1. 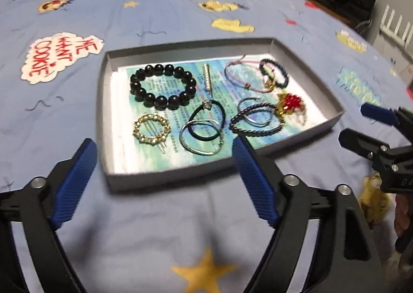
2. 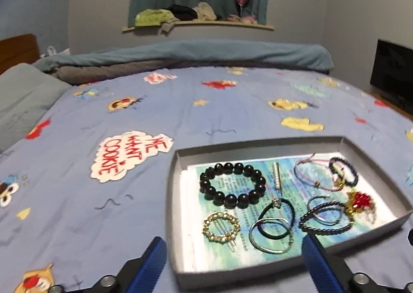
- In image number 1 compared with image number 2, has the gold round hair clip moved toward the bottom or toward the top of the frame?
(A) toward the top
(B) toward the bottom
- A
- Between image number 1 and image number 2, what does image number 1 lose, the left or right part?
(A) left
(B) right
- A
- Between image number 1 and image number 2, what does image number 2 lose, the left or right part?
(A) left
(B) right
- B
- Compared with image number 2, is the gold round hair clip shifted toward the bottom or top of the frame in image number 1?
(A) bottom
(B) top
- B
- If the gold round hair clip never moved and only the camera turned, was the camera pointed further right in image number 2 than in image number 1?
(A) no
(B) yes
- A
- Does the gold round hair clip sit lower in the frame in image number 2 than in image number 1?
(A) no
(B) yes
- B
